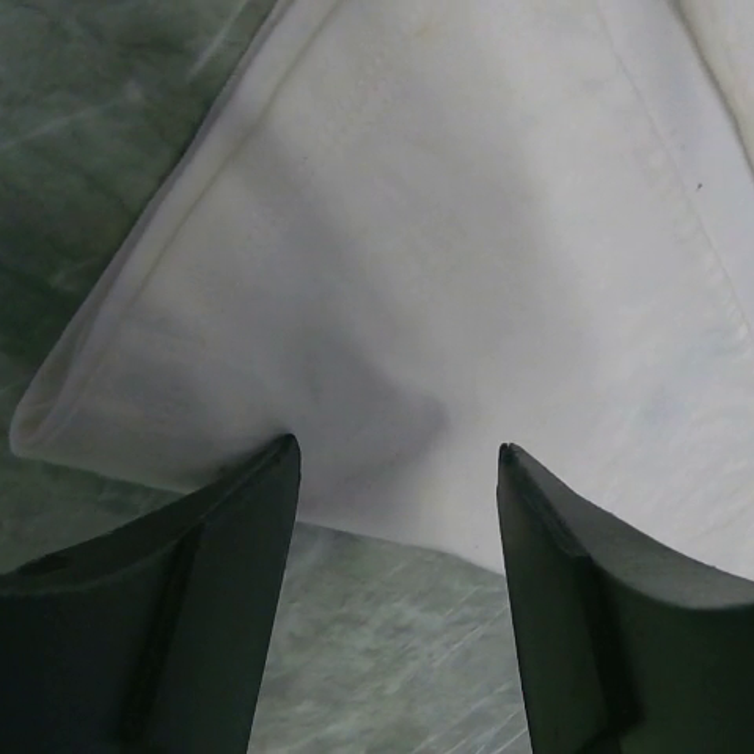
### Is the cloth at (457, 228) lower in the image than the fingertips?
No.

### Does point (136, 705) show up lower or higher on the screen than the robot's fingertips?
Lower.

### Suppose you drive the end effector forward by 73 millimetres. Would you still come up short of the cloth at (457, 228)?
No.

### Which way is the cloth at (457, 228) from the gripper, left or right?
right

